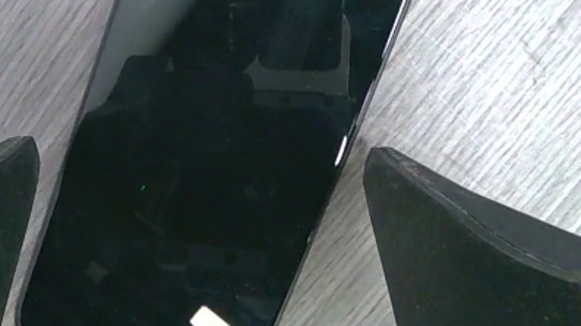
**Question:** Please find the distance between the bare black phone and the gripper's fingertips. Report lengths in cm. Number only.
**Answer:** 1.1

